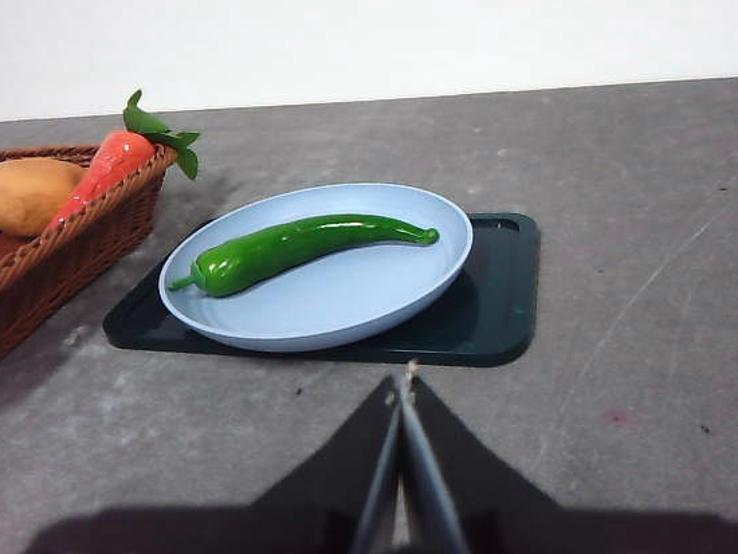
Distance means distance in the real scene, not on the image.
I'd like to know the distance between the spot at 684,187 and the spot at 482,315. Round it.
22 centimeters
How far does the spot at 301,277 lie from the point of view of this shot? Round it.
41 centimeters
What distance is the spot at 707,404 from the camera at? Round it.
27 centimeters
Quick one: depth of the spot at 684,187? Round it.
44 centimeters
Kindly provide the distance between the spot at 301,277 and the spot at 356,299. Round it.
5 centimeters
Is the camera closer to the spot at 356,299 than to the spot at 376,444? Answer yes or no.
No
